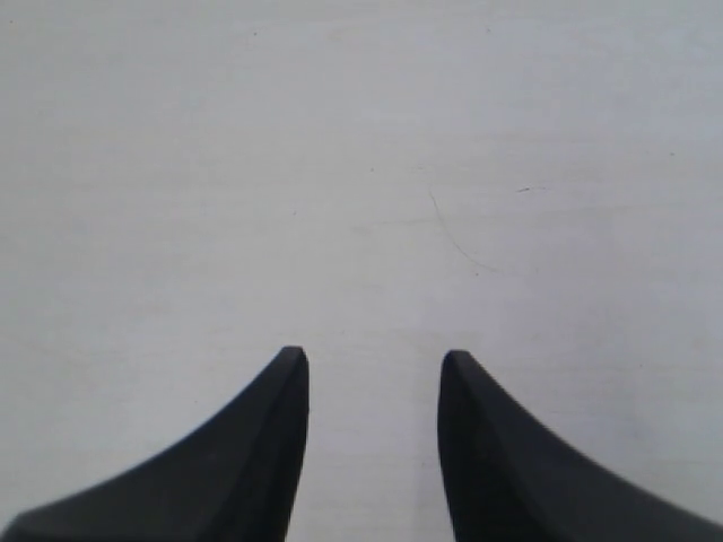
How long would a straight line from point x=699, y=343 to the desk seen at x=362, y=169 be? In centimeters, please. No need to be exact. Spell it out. Seventeen centimetres
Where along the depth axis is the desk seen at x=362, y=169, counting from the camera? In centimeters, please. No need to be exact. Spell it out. Twenty-eight centimetres
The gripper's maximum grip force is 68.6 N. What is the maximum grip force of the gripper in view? 68.6 N
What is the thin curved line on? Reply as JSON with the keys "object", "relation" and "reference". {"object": "thin curved line", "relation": "on", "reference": "pale grey surface"}
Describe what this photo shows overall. The photo shows a pale grey, mostly bare surface with a few faint marks and specks on it. The dark fingers of a gripper reach in from the bottom edge, and nothing is held between them.
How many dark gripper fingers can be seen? Two
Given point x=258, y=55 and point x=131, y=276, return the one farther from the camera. Point x=258, y=55
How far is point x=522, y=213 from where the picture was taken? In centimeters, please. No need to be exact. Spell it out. Twenty-seven centimetres
